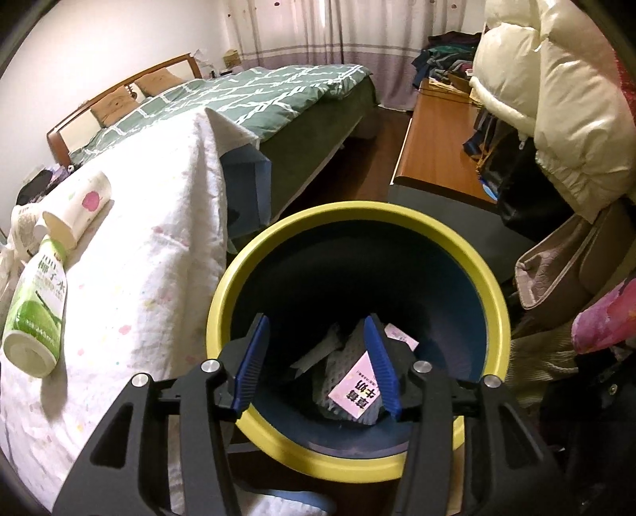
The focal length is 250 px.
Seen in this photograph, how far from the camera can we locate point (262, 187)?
0.540 metres

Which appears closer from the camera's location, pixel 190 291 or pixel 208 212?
pixel 190 291

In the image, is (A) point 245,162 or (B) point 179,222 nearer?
(B) point 179,222

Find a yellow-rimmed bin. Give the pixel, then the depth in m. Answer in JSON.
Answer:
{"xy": [358, 212], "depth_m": 0.236}

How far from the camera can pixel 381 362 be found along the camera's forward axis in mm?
89

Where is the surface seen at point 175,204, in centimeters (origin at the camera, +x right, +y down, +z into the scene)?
(-12.9, -5.2, 19.6)

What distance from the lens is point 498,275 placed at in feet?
1.652

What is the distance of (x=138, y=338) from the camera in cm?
11.4

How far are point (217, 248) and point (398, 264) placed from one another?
201mm

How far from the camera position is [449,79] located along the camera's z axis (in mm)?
1122

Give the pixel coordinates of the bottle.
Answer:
(36, 318)

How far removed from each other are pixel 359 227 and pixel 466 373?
0.571 ft

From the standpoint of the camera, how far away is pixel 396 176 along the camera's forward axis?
49.0 centimetres

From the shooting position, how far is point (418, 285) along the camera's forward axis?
0.820 feet

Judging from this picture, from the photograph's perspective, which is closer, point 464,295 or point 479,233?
point 464,295

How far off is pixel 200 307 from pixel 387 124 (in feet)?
8.217

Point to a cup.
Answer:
(80, 210)

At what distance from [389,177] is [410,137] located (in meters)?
0.958

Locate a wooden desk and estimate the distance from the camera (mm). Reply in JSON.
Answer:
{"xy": [433, 159], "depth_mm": 527}

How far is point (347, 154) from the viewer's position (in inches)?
68.70

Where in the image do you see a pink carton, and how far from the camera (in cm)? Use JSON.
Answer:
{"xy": [356, 391], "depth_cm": 26.5}

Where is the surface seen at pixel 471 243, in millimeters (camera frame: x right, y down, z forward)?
(374, -40, 500)
